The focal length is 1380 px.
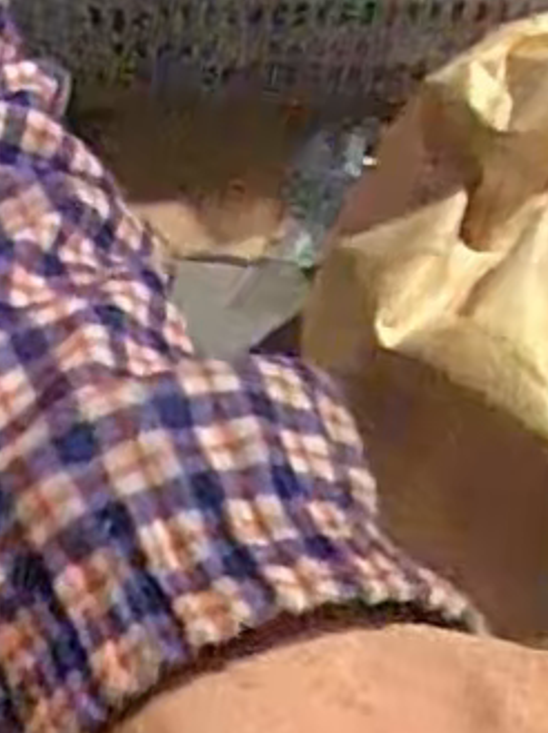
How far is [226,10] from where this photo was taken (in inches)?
42.80

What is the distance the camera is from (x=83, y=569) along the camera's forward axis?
7.92 inches

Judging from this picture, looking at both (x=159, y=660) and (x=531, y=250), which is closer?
(x=159, y=660)

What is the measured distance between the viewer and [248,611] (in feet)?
0.632

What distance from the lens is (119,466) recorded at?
207 millimetres

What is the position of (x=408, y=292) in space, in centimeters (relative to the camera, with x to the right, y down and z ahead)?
(6.5, -3.6, 67.3)

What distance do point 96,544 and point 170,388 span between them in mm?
27

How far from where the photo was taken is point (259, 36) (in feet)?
3.660

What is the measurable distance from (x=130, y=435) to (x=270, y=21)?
0.933 m

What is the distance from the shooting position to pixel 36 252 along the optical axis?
0.257 metres

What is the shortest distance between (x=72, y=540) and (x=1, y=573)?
1.2 cm

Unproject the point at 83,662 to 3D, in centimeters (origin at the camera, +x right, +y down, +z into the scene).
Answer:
(-2.6, 4.0, 19.5)

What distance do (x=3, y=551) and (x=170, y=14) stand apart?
3.145ft

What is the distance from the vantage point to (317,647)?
0.202 metres

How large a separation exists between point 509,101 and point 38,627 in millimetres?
523

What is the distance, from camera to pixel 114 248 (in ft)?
0.932

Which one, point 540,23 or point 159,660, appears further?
point 540,23

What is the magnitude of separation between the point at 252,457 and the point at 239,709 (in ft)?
0.127

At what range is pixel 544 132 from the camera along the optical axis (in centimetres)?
66.6

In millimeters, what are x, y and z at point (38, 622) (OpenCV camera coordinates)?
(-34, 36, 202)
